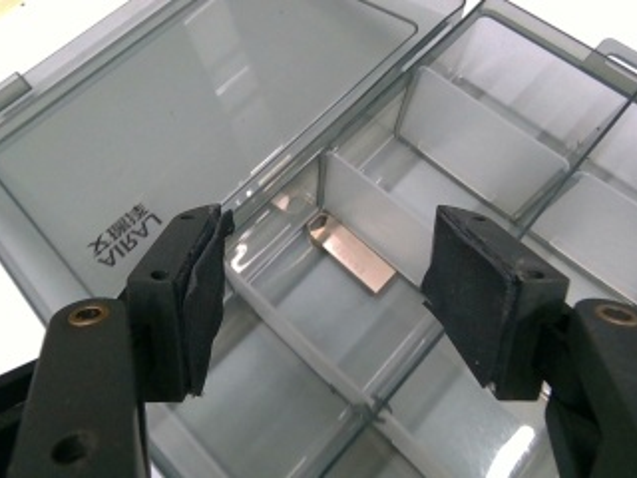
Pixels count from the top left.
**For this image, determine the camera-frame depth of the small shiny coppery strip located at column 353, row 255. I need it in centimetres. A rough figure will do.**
17 cm

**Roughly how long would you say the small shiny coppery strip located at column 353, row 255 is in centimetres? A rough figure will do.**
4 cm

